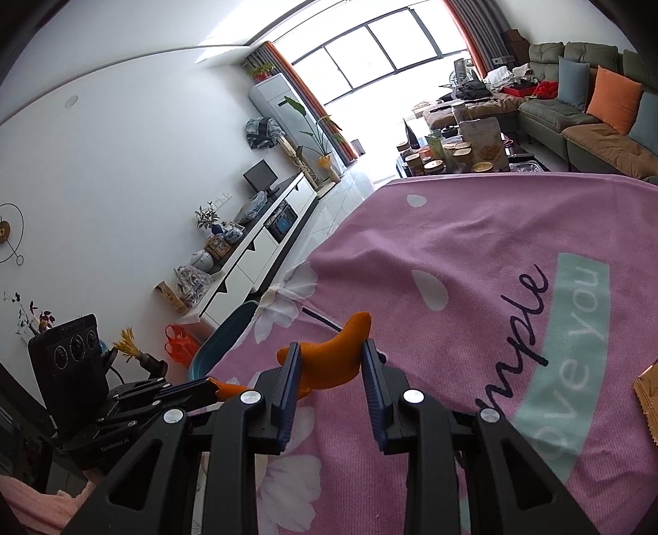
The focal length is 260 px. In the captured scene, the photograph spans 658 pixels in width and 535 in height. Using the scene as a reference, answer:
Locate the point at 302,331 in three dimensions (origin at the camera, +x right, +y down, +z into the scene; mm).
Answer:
(-25, 61, 238)

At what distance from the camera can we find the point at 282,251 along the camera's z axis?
2245 millimetres

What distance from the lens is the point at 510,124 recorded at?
4.900 ft

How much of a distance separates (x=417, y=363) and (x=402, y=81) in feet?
16.239

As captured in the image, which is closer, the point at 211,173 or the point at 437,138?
the point at 437,138

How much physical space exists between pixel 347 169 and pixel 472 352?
3.572m

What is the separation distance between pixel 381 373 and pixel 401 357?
0.087 meters

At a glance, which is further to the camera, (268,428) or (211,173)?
(211,173)

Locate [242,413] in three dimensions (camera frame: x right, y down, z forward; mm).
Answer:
(-26, 44, 66)

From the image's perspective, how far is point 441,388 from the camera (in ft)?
0.434

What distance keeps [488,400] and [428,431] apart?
0.086 m

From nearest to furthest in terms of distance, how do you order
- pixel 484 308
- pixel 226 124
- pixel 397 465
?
pixel 397 465 < pixel 484 308 < pixel 226 124

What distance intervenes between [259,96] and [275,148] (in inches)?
32.11

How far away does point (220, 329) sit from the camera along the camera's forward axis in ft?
1.510

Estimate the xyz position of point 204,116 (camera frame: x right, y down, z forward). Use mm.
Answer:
(-1341, -1664, 2215)

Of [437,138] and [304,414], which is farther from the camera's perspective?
[437,138]

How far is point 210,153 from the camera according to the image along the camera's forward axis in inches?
86.89

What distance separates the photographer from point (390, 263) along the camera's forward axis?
0.221 meters

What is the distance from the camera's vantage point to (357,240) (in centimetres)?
29.4

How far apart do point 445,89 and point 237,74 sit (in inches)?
114.38

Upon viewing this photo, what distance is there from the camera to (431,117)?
185.3 cm

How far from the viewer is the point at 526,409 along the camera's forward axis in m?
0.092

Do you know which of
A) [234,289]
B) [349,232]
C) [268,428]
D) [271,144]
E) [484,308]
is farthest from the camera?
[271,144]
